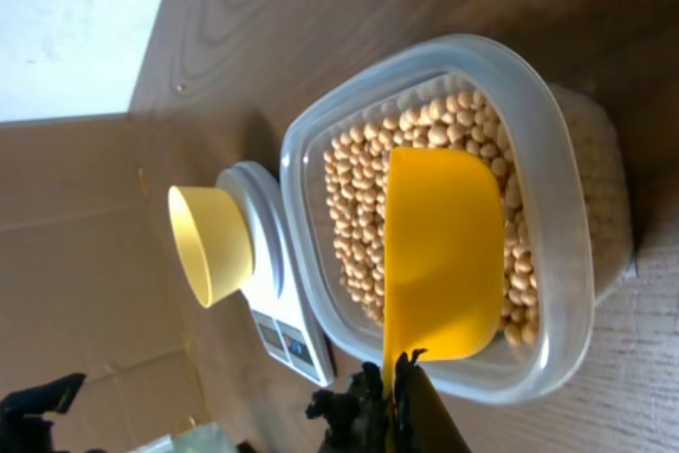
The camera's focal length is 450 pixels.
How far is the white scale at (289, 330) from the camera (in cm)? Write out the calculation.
True size ~ 22.0 cm
Opposite edges: (238, 164), (300, 374)
Size in the image = sqrt((300 - 238)**2 + (374 - 164)**2) = 219 px
Distance = focal length * true size / size in the image = 450 * 22.0 / 219 = 45.2 cm
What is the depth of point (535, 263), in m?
0.12
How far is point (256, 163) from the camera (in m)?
0.43
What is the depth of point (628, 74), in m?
0.16
